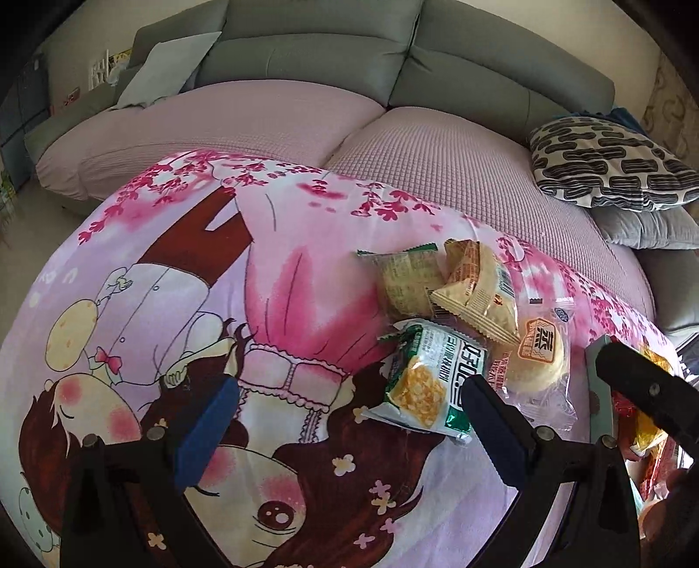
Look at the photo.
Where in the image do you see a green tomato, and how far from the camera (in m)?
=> I can't tell, because I don't see any green tomato.
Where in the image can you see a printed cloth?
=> x=271, y=271
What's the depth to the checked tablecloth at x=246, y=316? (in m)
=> I can't tell, because I don't see any checked tablecloth.
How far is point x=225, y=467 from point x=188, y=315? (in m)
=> Roughly 0.095 m.
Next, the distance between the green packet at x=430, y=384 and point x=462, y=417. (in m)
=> My estimate is 0.026 m.
